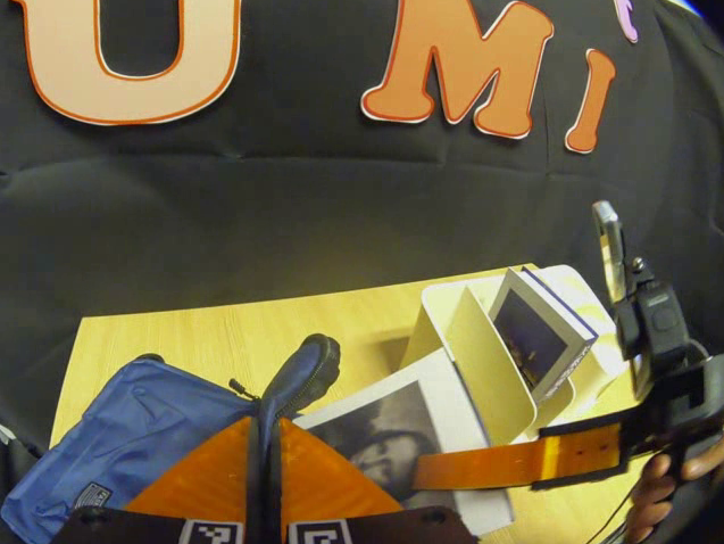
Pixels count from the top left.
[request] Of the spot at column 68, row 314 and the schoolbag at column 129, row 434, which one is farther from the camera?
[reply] The spot at column 68, row 314 is further.
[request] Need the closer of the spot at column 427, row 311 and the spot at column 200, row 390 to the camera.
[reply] The spot at column 200, row 390 is nearer the lens.
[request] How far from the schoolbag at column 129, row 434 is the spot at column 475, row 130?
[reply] 71.0 cm
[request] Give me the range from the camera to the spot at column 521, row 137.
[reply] 61.6 cm from the camera.
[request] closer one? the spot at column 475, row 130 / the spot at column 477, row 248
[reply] The closer one is the spot at column 475, row 130.
